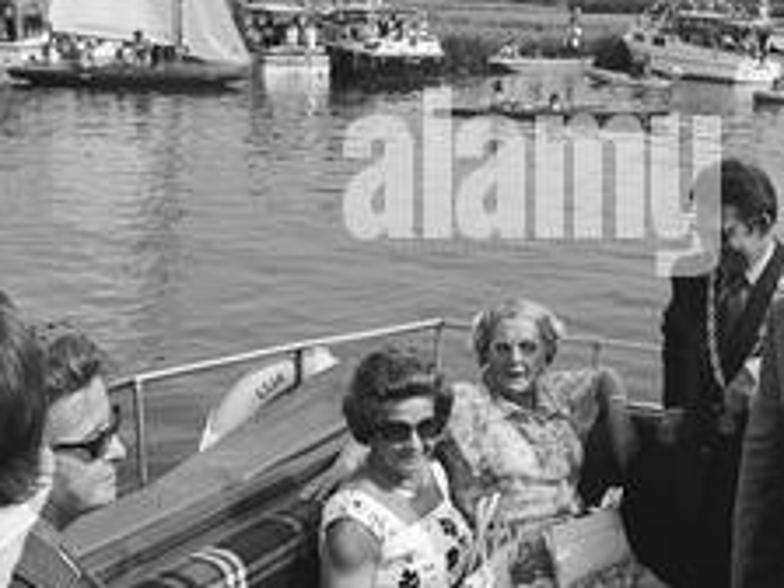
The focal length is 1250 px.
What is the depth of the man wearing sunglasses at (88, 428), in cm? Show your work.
Opposite edges: (65, 326), (68, 527)
Actual span ≈ 39.1 cm
Span in the image = sqrt((68 - 65)^2 + (527 - 326)^2) = 201 px
Depth = focal length * actual span / span in the image = 1250 * 39.1 / 201 = 243.2 cm
